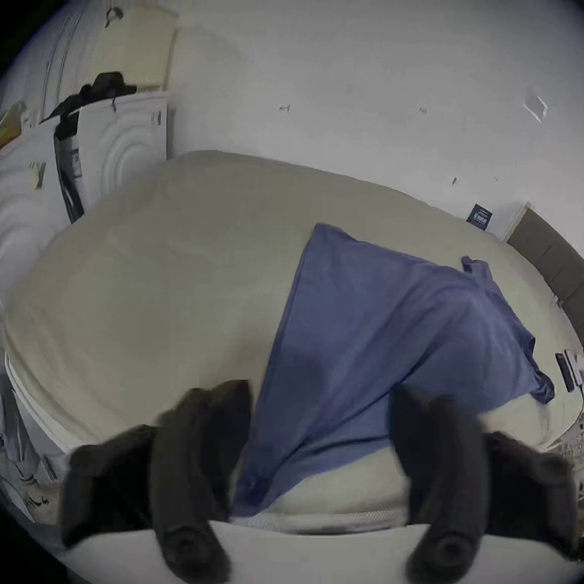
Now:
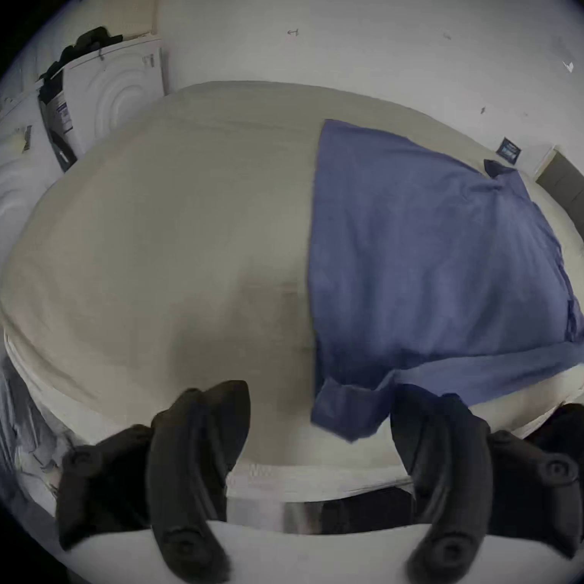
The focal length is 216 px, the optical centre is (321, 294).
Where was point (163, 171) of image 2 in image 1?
[142, 271]
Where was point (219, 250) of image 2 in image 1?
[178, 360]
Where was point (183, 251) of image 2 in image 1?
[154, 356]
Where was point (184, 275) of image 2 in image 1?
[154, 374]
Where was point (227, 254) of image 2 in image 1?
[183, 363]
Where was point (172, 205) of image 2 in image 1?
[147, 311]
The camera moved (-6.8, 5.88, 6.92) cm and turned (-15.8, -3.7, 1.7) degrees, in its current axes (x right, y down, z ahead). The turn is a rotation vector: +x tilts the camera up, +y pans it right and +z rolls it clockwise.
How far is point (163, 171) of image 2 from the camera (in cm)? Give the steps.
Match in image 1: (142, 271)
Lens distortion: too large to triangulate
Estimated depth ≈ 21.0 cm
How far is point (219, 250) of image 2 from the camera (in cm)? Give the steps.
Match in image 1: (178, 360)
Lens distortion: too large to triangulate
Estimated depth ≈ 17.3 cm
